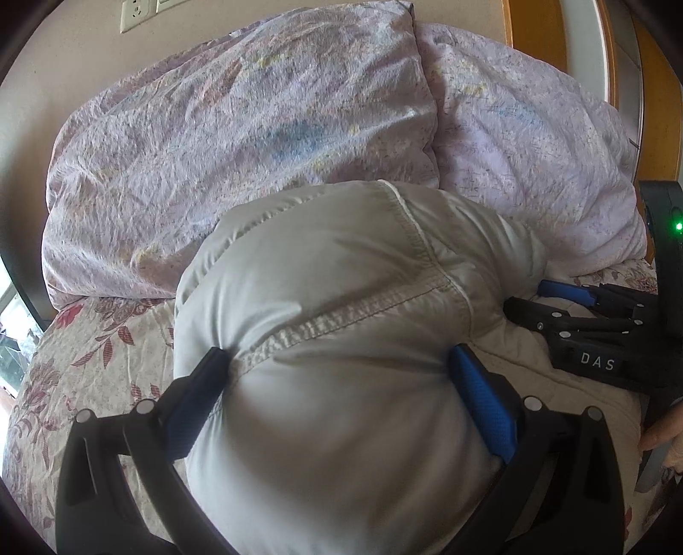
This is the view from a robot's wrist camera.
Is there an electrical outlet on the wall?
Yes, near the top.
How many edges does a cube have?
A cube has 12 edges.
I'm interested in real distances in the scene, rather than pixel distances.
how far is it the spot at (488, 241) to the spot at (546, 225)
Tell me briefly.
My estimate is 0.202 meters.
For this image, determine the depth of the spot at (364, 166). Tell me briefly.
The depth is 0.215 meters.
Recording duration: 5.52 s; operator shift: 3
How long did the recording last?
The recording lasted 5.52 seconds.
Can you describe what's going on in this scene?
A puffy, pale beige item with stitched seams is held up between two black gripper fingers with blue pads, above a bed with a floral cover. Pale lilac patterned pillows rest against the wall behind it. On the right, another black gripper marked "DAS" also reaches toward the item, with part of a hand visible below it.
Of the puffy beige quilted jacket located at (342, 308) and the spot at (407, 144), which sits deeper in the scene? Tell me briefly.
The more distant is the spot at (407, 144).
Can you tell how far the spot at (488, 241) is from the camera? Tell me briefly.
0.141 meters.
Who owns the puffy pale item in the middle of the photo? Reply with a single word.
Unknown
